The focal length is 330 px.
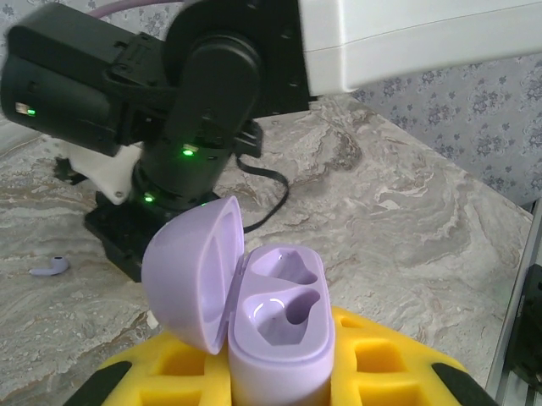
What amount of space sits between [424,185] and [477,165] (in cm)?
21.3

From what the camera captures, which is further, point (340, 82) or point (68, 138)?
point (68, 138)

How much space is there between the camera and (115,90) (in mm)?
172

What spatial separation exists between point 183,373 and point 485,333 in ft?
1.46

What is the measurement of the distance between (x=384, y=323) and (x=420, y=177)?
30.5 cm

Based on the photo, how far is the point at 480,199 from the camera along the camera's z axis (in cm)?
58.5

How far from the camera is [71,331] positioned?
0.29m

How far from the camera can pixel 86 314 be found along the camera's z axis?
0.981ft

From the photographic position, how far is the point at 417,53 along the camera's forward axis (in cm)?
15.4

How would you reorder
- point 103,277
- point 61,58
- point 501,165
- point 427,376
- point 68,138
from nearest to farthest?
point 427,376
point 61,58
point 68,138
point 103,277
point 501,165

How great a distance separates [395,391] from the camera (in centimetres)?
5.5

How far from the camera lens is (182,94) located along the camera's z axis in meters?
0.15

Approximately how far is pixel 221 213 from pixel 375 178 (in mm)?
505

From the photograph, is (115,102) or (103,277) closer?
(115,102)

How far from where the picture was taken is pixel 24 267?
1.021 feet

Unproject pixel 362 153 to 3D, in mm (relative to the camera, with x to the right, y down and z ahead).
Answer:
(154, -88, 583)

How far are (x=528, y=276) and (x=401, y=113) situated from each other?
16.32 inches

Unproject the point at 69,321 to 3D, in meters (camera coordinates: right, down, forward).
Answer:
(-0.182, 0.105, 0.291)

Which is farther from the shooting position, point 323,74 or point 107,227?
point 107,227

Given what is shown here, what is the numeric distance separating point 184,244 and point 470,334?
0.44m

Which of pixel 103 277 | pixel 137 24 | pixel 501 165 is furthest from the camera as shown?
pixel 501 165

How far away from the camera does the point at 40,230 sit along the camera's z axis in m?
0.34

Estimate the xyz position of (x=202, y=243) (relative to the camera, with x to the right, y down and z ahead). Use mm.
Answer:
(-13, 7, 61)
